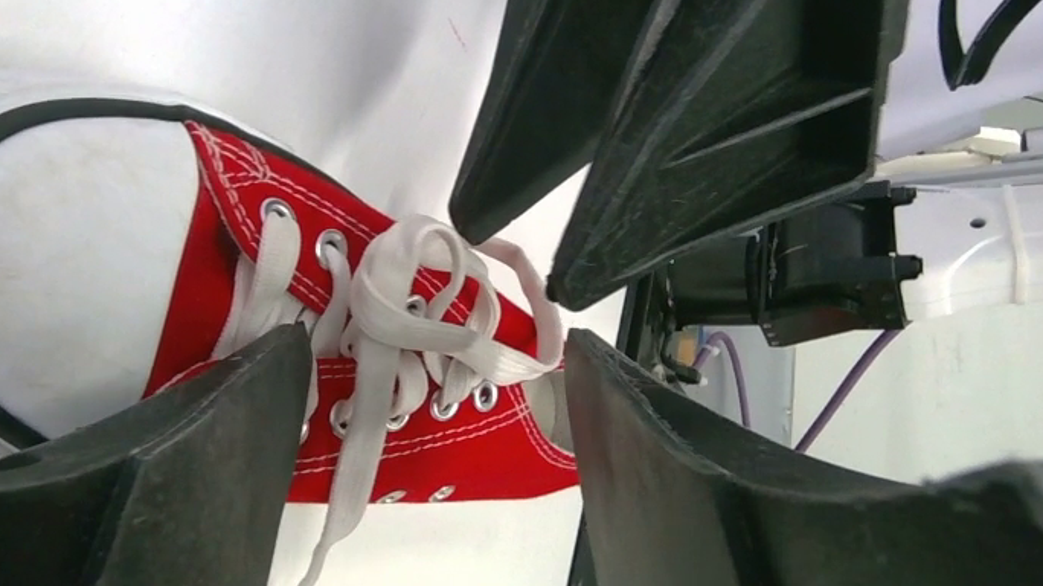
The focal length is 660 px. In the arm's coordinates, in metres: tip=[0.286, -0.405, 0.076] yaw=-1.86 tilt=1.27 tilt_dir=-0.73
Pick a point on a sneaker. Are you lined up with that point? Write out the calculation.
Sneaker: at (70, 234)
Spot straight below the gripper: (403, 338)
Gap right in the image ≈ -0.070 m
Gap up in the image ≈ 0.015 m
Image right, in the arm's axes = (cos(yaw), sin(yaw)) = (cos(-1.86), sin(-1.86)) = (-0.285, -0.958)
Image up, in the arm's axes = (-sin(yaw), cos(yaw)) = (0.958, -0.285)
Move = gap right × image right + gap up × image up = -0.070 × (-0.285, -0.958) + 0.015 × (0.958, -0.285) = (0.034, 0.063) m
Target = tip + move = (0.286, -0.405) + (0.034, 0.063) = (0.320, -0.342) m
Length of the move = √(0.034² + 0.063²) = 0.072 m
Lined up (within 0.02 m)? 0.072 ≥ 0.02, so no
